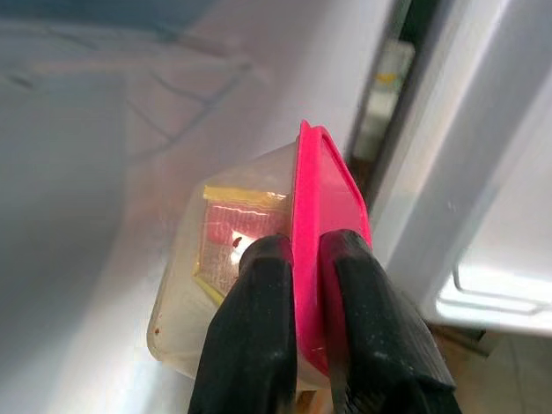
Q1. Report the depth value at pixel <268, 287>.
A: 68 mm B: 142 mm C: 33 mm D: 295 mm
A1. A: 68 mm

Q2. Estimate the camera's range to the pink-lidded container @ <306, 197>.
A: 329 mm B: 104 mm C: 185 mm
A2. B: 104 mm

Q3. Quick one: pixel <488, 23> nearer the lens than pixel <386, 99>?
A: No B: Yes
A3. B: Yes

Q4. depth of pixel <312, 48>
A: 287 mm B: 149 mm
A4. A: 287 mm

